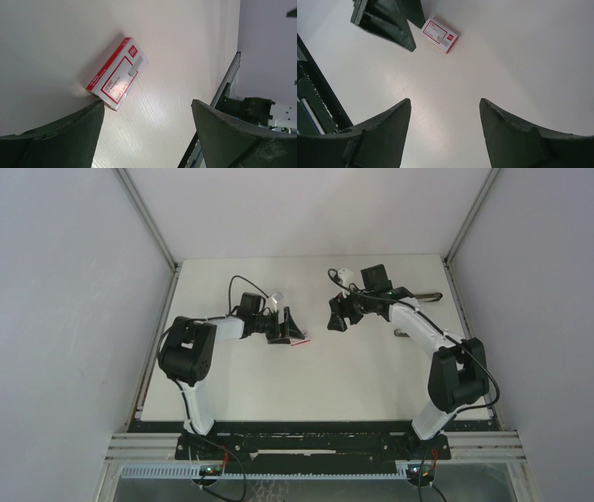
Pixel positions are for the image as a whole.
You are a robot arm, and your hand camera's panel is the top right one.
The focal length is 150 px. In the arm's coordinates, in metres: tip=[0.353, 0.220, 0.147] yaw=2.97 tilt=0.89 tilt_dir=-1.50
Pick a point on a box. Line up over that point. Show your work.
Box: at (439, 35)
Spot straight below the gripper: (467, 90)
Gap right in the picture ≈ -0.052 m
Gap up in the picture ≈ 0.108 m
Picture right, in the arm's axes = (cos(yaw), sin(yaw)) = (cos(2.97), sin(2.97)) = (-0.985, 0.171)
Picture up, in the arm's axes = (-sin(yaw), cos(yaw)) = (-0.171, -0.985)
Move = gap right * picture right + gap up * picture up = -0.052 * (-0.985, 0.171) + 0.108 * (-0.171, -0.985) = (0.033, -0.115) m
New position = tip + move = (0.353, 0.220) + (0.033, -0.115) = (0.386, 0.105) m
Distance to move = sqrt(0.033^2 + (-0.115)^2) = 0.120 m
Lined up already (within 0.02 m)? 0.120 >= 0.02, so no
